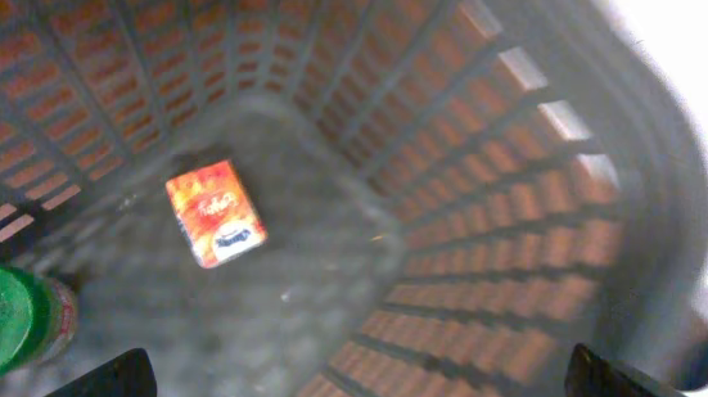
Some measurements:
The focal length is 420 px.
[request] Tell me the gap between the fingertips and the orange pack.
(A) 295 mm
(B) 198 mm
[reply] (A) 295 mm
